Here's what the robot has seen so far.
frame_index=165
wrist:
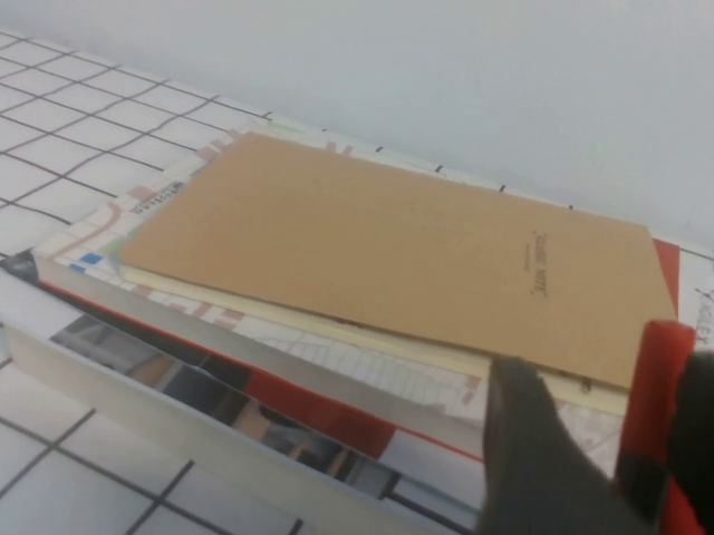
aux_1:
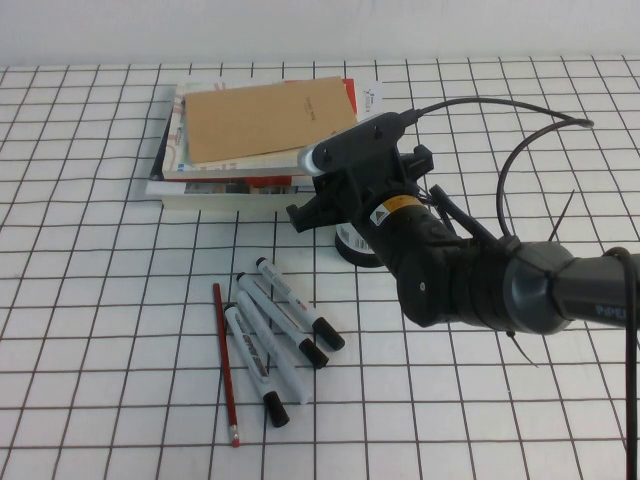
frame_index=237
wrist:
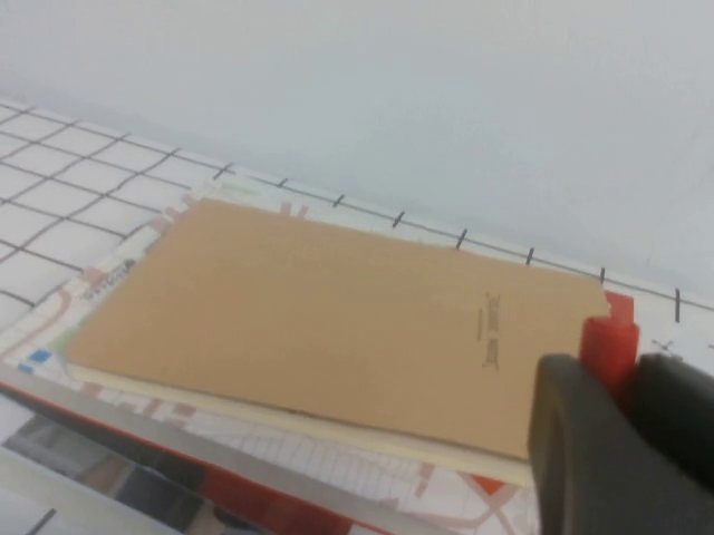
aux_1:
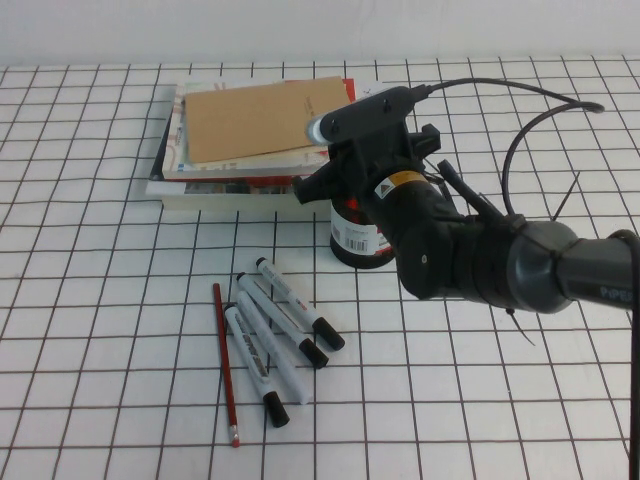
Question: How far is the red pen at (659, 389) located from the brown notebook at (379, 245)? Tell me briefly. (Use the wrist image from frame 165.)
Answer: About 162 millimetres.

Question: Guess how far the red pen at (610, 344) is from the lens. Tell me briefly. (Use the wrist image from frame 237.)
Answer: Looks like 113 millimetres.

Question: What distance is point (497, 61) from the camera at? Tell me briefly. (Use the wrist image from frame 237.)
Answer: Looks like 405 millimetres.

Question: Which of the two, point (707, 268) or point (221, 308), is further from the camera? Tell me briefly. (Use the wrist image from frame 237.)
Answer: Point (707, 268) is farther.

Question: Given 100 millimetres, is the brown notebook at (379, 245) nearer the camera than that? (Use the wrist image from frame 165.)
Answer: No.

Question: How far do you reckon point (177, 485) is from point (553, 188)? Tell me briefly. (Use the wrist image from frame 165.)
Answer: About 326 millimetres apart.

